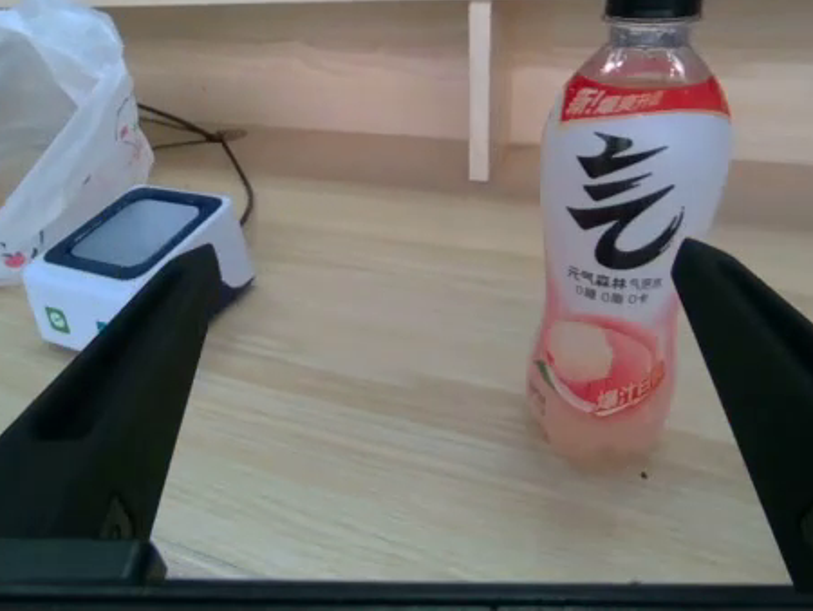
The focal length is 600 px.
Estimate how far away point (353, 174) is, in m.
0.59
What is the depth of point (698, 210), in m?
0.20
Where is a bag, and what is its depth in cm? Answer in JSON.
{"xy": [26, 62], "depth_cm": 56.9}
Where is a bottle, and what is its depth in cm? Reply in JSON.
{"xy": [636, 134], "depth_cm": 18.4}
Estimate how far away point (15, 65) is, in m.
0.57
